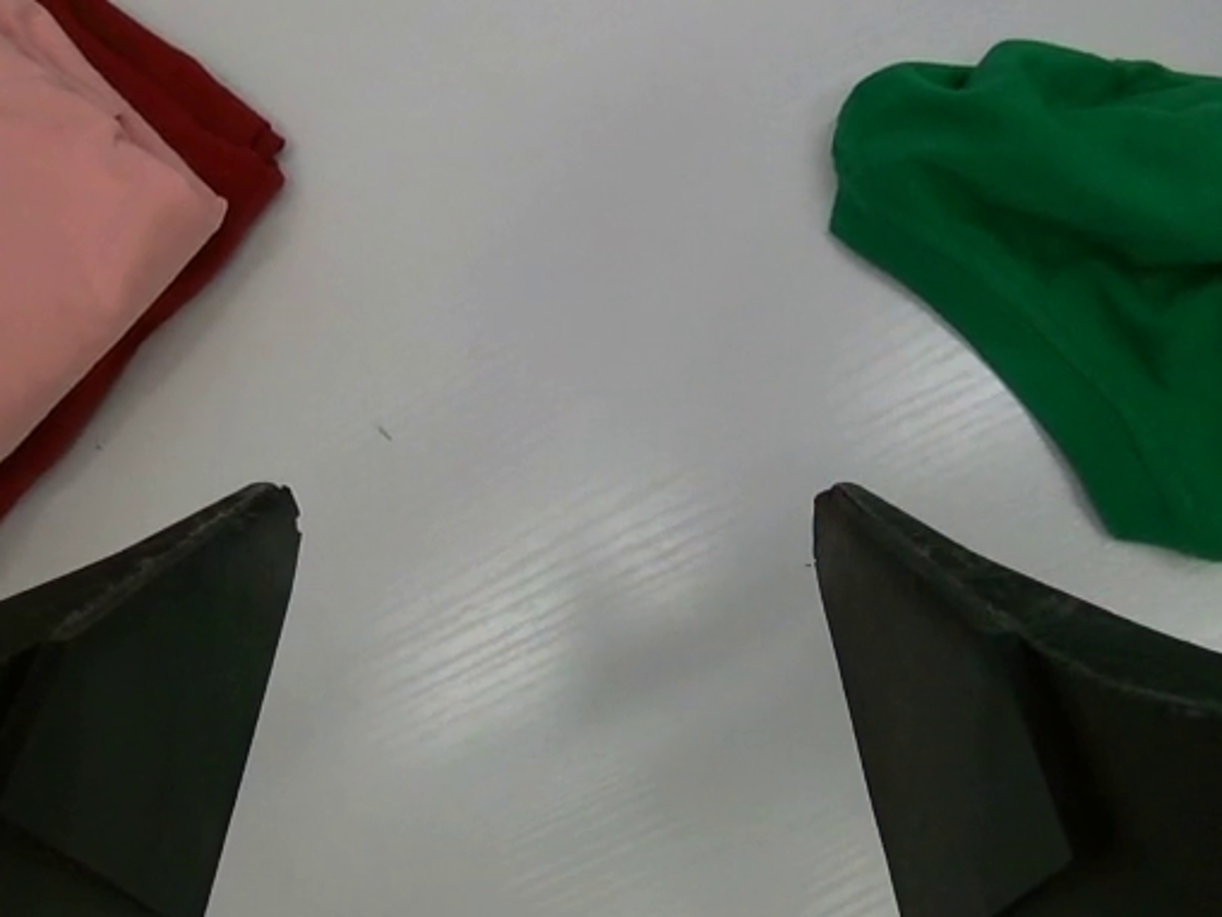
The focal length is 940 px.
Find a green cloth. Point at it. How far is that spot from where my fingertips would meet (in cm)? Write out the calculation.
Where the fingertips would meet: at (553, 495), depth ≈ 14.9 cm
Green cloth: at (1129, 229), depth ≈ 26.2 cm
Ahead = object depth − fingertip depth = 26.2 − 14.9 = 11.3 cm
Right of the fingertips ≈ 15.7 cm
Down from the fingertips ≈ -6.2 cm
Straight-line distance = √(ahead² + right² + down²) = √(11.3² + 15.7² + (-6.2)²) = 20.3 cm
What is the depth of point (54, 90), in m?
0.301
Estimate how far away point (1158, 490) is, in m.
0.276
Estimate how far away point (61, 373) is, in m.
0.299
